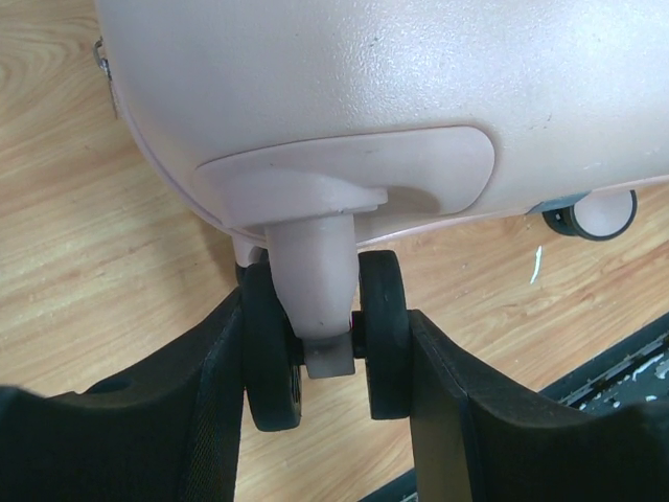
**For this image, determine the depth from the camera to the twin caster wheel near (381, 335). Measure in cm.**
11.4 cm or so.

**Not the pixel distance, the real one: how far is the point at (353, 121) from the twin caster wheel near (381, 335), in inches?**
Best guess: 2.1 in.

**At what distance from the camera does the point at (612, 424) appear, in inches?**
It's roughly 1.5 in from the lens.

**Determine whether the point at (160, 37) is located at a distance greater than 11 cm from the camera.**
No.

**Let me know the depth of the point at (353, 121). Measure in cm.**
It's roughly 9.4 cm from the lens.

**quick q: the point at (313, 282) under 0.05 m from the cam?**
No.

